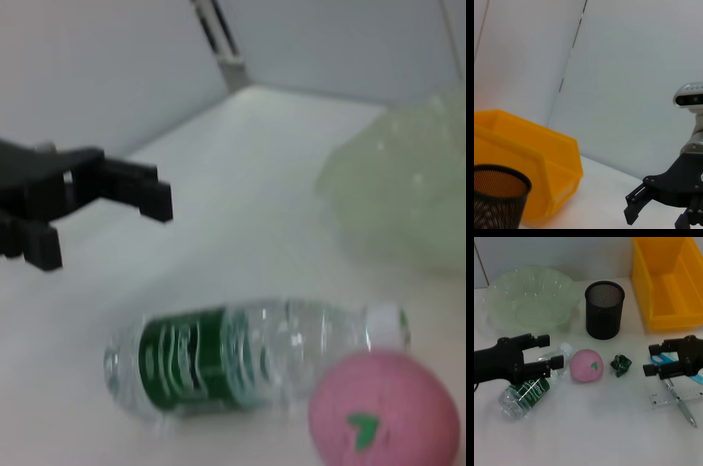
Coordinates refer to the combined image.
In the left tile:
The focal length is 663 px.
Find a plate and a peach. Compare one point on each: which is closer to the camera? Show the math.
Plate: at (442, 186), depth: about 52.2 cm
Peach: at (384, 409), depth: about 29.4 cm
Compare the depths: 29.4 < 52.2
Closer: peach
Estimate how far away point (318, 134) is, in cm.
70.5
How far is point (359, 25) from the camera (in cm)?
68.0
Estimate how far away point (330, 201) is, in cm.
57.5
